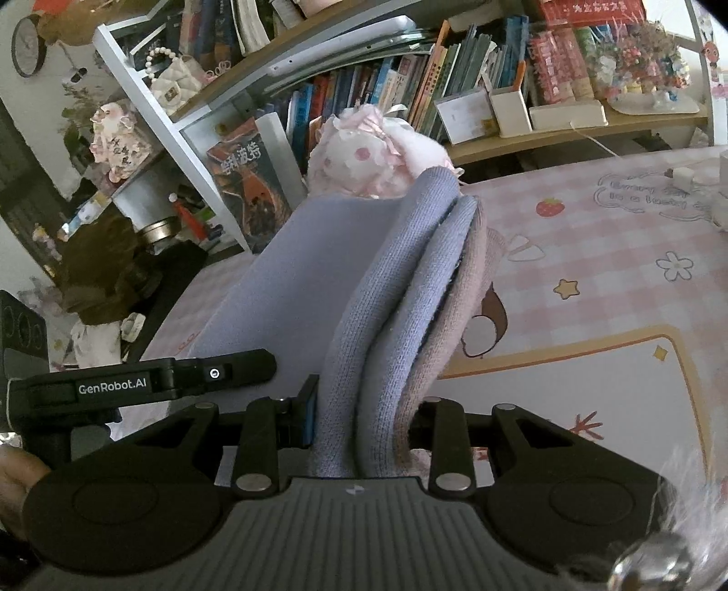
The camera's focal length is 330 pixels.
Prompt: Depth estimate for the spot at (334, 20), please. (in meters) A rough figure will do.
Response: 0.37 m.

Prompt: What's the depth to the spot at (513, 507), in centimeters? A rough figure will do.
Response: 5 cm.

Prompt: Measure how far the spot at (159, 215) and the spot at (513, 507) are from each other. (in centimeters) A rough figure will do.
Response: 111 cm.

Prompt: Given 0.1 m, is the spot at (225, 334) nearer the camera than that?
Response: No.

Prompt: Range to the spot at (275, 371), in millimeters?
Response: 148 mm.

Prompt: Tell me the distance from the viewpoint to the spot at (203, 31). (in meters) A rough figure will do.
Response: 0.42 m.

